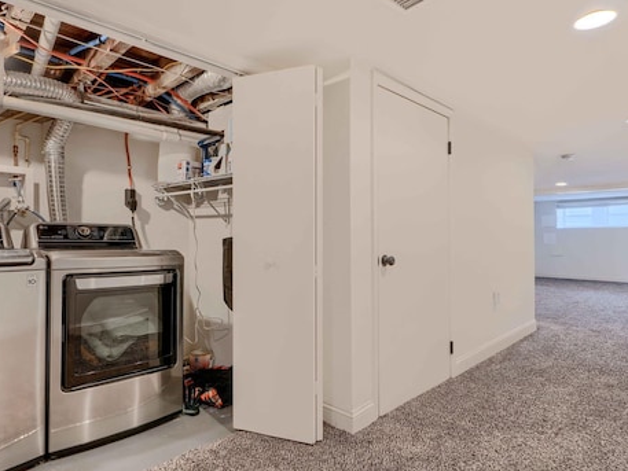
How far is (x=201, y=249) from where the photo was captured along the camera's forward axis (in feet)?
9.89

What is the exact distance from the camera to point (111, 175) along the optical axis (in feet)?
9.48

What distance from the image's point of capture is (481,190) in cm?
339

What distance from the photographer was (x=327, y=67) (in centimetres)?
220

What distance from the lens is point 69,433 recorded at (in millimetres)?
1790

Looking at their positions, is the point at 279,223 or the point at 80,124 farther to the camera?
the point at 80,124

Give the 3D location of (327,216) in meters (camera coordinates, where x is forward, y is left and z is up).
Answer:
(2.19, -0.07, 0.11)

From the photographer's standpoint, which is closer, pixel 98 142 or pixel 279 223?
pixel 279 223

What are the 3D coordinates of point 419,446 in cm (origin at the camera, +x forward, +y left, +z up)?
(194, -53, -107)

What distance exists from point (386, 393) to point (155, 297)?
1508 millimetres

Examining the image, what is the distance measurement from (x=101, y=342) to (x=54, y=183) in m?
1.21

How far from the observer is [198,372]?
2.62 metres

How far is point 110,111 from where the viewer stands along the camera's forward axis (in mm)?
2496

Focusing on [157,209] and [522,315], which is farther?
[522,315]

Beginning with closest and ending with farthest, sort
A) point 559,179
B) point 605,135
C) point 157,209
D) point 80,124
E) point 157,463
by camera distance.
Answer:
point 157,463
point 80,124
point 157,209
point 605,135
point 559,179

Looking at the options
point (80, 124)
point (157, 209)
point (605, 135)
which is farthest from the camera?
point (605, 135)

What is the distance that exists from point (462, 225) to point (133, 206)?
104 inches

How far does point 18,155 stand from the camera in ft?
8.06

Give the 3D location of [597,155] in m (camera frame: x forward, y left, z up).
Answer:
(4.93, -3.50, 0.99)

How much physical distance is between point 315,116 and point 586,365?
3084 mm

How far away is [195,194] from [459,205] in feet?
6.88

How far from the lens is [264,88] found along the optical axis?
6.71 ft

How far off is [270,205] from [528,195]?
3437 millimetres
